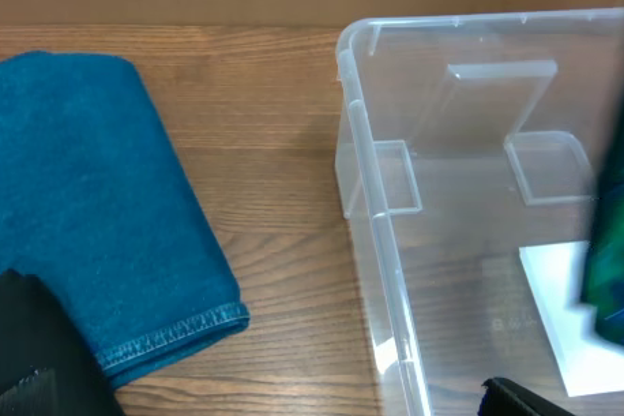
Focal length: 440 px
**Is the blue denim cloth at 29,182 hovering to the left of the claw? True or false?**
true

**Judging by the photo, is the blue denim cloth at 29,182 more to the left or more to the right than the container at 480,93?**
left

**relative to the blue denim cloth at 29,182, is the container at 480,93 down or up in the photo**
up

